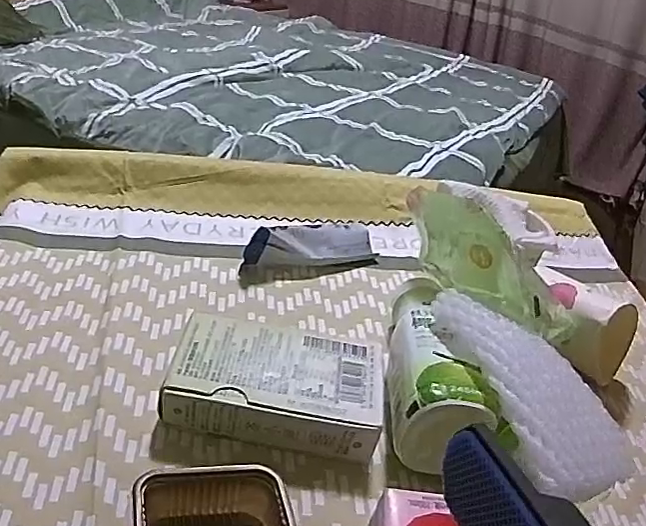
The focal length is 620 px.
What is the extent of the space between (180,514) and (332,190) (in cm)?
38.1

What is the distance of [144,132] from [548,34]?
253.7 centimetres

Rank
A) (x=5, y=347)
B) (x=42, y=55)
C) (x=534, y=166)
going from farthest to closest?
(x=534, y=166) > (x=42, y=55) > (x=5, y=347)

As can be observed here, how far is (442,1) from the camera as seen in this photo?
10.372 ft

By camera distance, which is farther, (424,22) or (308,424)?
(424,22)

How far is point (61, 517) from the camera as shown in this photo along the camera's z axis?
0.258 meters

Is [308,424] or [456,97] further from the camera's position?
[456,97]

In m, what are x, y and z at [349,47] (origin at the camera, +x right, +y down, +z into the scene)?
(0.126, -0.806, 2.230)

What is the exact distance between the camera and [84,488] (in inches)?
10.91

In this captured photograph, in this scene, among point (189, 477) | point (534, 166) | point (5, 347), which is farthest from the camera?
point (534, 166)

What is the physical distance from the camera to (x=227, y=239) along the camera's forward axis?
0.515 m

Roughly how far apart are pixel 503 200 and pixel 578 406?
0.905 feet

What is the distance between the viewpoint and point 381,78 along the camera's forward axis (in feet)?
6.068

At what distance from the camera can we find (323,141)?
1248mm

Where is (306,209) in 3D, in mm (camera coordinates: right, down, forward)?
(-15, -50, 575)

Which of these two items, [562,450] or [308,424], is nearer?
[562,450]

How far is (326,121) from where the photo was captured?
1364 millimetres

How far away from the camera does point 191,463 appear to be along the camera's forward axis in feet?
1.010

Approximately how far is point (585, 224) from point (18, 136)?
4.170 feet

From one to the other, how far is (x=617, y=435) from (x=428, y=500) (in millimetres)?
122

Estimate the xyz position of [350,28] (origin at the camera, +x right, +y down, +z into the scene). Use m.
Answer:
(0.209, -1.365, 3.443)

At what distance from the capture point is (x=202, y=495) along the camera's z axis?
277mm

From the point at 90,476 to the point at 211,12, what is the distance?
8.287ft
